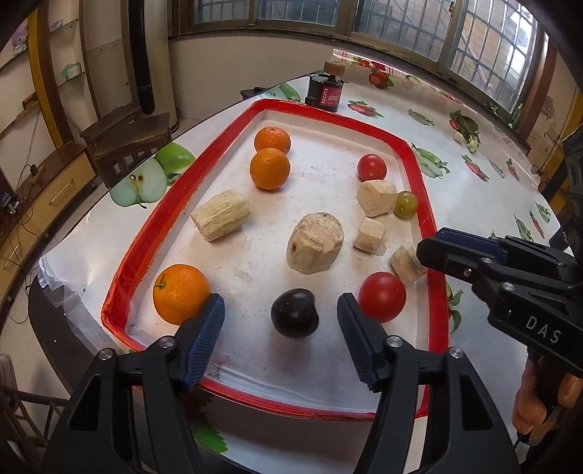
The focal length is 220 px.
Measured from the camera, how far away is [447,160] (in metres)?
0.301

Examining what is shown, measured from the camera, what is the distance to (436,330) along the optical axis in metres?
0.116

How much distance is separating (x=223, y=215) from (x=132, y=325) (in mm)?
96

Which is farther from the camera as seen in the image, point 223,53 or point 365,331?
point 223,53

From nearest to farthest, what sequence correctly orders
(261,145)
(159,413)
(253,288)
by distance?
1. (159,413)
2. (253,288)
3. (261,145)

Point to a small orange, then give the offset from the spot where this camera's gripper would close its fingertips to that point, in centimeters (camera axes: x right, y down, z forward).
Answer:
(180,294), offset (-5.1, -0.7, -2.5)

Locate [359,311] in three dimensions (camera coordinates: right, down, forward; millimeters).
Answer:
(37, 33, 96)

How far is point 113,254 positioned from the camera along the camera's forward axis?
138 mm

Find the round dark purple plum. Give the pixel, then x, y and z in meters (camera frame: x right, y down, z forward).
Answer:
(294, 313), at (0.007, 0.038, 0.112)

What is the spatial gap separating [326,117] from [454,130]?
0.488 metres

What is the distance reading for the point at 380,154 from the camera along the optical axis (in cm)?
26.0

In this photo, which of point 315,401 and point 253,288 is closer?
point 315,401

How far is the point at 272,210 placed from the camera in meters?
0.180

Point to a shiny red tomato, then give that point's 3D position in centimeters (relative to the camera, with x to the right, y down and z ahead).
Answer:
(382, 296), at (6.0, 3.4, 11.9)

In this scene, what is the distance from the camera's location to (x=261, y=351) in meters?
0.119

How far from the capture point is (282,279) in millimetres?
147

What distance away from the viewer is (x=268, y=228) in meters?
0.170

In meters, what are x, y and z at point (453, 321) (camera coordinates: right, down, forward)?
(0.147, 0.069, 0.139)

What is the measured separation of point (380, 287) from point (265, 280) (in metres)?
0.073

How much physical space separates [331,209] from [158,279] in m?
0.145
